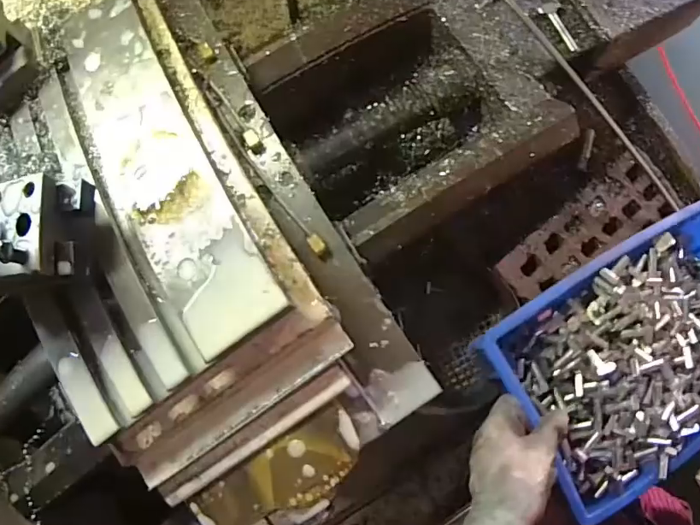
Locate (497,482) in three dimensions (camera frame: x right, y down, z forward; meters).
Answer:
(0.102, 0.162, 0.354)

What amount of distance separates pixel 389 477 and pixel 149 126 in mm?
473

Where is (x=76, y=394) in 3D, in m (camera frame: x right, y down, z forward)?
(-0.196, 0.086, 0.326)

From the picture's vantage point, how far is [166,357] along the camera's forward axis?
331mm

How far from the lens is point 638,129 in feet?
2.06

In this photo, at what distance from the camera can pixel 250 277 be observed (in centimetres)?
33.4

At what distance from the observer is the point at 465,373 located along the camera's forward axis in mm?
605

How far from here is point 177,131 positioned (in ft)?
1.16

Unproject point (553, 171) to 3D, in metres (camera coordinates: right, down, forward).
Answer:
(0.257, -0.120, 0.639)

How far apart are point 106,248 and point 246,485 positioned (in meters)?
0.20

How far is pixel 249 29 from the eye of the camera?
0.72 m

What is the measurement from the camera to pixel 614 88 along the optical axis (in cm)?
63.5

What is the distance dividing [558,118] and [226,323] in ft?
1.14

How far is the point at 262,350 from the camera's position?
352mm

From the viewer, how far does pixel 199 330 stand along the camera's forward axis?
333mm
